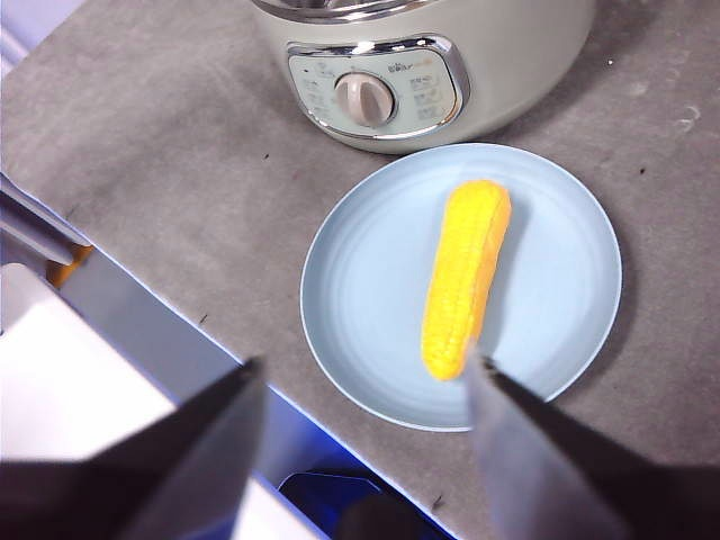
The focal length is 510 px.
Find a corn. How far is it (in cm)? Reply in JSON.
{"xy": [476, 219], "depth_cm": 31.2}
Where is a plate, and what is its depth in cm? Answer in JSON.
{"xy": [554, 300], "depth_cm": 30.8}
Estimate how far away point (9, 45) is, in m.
1.229
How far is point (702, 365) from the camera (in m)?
0.273
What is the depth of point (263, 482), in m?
0.323
